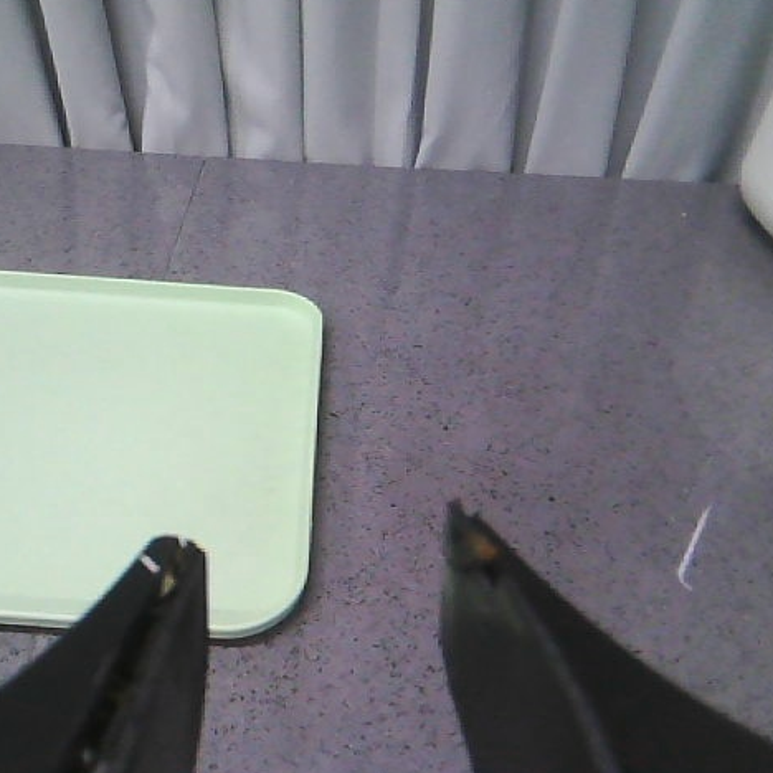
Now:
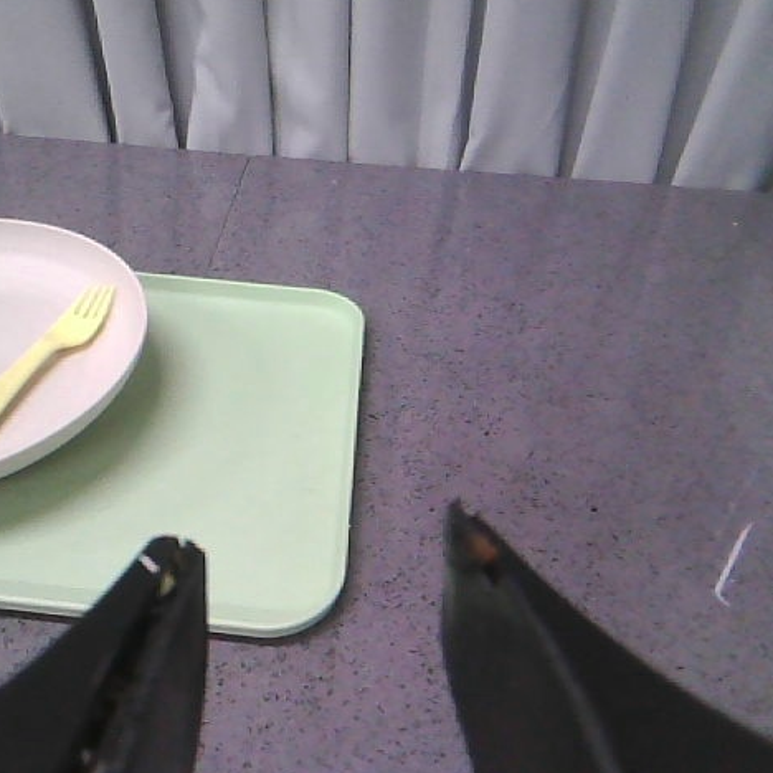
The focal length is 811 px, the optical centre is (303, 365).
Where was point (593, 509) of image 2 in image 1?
[551, 499]
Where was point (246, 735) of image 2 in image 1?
[212, 737]
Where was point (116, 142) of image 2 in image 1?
[69, 147]
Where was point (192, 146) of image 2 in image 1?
[147, 148]
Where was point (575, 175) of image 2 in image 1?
[528, 171]
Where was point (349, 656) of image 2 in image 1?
[313, 654]
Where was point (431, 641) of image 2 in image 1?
[395, 635]
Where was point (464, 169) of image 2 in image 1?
[419, 167]
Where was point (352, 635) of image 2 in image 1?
[316, 632]
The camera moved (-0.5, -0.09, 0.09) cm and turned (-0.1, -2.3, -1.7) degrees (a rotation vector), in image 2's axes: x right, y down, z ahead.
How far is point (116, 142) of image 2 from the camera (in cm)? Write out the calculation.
Match in image 1: (69, 147)
Lens distortion: small
Corrected for the turn = (69, 147) rotated by (0.1, 2.3, 1.7) degrees = (110, 141)
Disparity in x = 110 - 116 = -6 px, too small to triangulate
Depth ≈ 75.2 cm
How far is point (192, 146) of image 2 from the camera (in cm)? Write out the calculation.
Match in image 1: (147, 148)
Lens distortion: small
Corrected for the turn = (147, 148) rotated by (0.1, 2.3, 1.7) degrees = (187, 144)
Disparity in x = 187 - 192 = -5 px, too small to triangulate
Depth ≈ 75.0 cm
